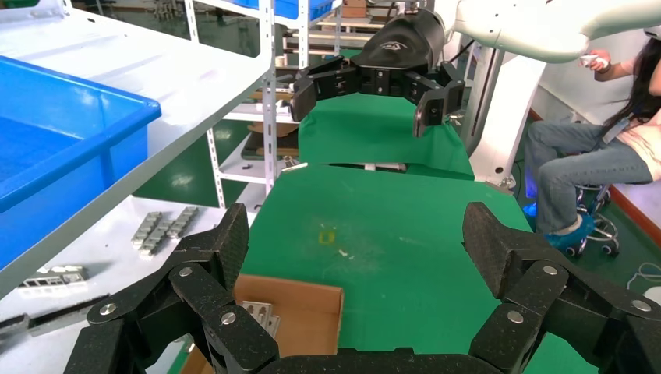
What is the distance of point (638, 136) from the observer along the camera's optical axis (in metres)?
1.501

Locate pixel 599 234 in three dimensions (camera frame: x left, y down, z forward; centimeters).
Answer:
(-158.9, 25.9, 199.5)

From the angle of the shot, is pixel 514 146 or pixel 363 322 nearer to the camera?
pixel 363 322

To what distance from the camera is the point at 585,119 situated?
2.664 m

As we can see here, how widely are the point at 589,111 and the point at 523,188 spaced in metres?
0.890

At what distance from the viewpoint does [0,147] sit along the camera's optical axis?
34.0 centimetres

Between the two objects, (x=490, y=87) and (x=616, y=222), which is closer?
(x=490, y=87)

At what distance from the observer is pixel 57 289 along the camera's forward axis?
0.688 m

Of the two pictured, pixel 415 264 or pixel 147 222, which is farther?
pixel 147 222

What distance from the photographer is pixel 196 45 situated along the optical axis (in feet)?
2.338

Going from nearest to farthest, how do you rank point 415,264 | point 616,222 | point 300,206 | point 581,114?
1. point 415,264
2. point 300,206
3. point 616,222
4. point 581,114

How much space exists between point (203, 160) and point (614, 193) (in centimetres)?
288.1

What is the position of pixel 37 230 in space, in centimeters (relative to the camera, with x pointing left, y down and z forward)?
(22.0, 2.9, 25.2)

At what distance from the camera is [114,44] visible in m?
0.633

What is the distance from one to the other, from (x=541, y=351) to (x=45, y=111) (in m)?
0.718

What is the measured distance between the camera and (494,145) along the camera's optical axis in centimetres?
189.3

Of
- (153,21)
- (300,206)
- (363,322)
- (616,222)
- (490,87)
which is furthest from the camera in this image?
(153,21)

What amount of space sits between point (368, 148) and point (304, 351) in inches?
39.71

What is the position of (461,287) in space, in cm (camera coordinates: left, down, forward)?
(-23.0, 17.1, 59.9)

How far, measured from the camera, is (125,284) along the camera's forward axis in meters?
0.705

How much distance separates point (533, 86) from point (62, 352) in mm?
1985

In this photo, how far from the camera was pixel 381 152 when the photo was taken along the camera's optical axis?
138.8 centimetres

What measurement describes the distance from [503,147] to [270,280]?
1.755 meters
